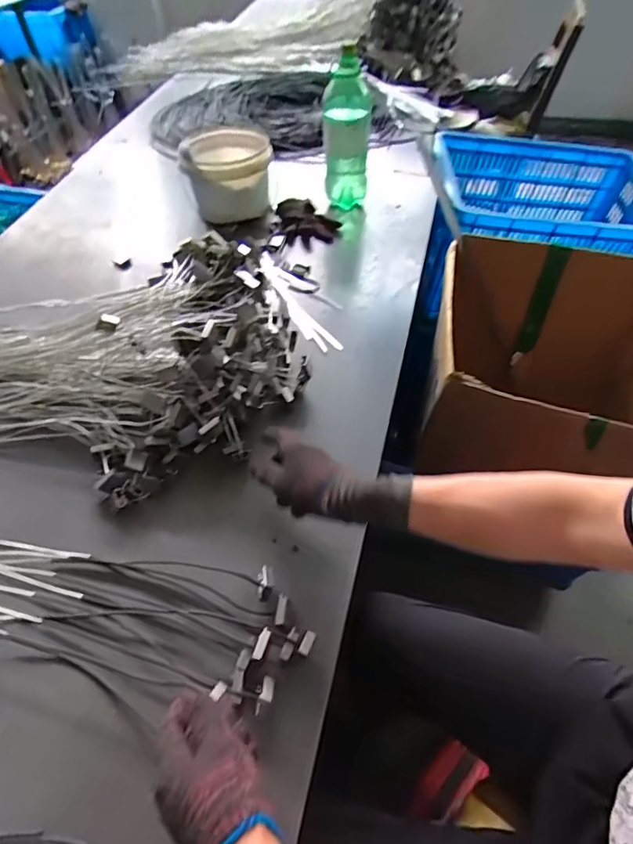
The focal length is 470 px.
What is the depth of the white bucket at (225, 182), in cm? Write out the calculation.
Endpoints: (225, 127), (225, 225)
True span ~ 23.9 cm
Span in pixels = 225 - 127 = 98 px
Depth = focal length * true span / span in pixels = 470 * 23.9 / 98 = 114.6 cm
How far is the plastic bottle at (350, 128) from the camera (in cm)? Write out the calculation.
Endpoints: (350, 45), (341, 211)
True span ~ 38.0 cm
Span in pixels = sqrt((350 - 341)**2 + (211 - 45)**2) = 166 px
Depth = focal length * true span / span in pixels = 470 * 38.0 / 166 = 107.6 cm
